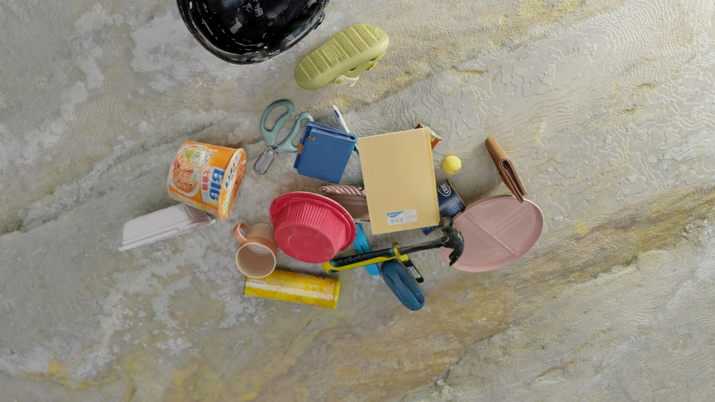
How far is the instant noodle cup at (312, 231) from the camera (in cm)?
107.1
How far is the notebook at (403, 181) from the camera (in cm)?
103.6
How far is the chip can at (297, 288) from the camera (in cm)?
116.3
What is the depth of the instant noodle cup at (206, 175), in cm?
102.2
